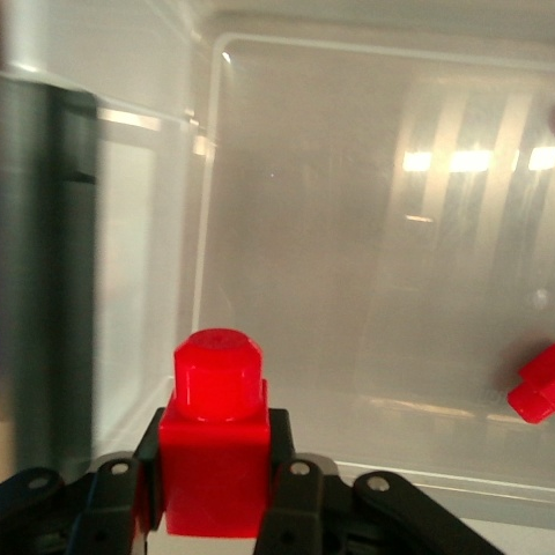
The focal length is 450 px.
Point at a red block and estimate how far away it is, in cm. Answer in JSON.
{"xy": [215, 428], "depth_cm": 12.9}
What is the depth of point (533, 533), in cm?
36.6
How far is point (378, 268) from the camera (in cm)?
32.1
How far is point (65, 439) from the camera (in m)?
0.175
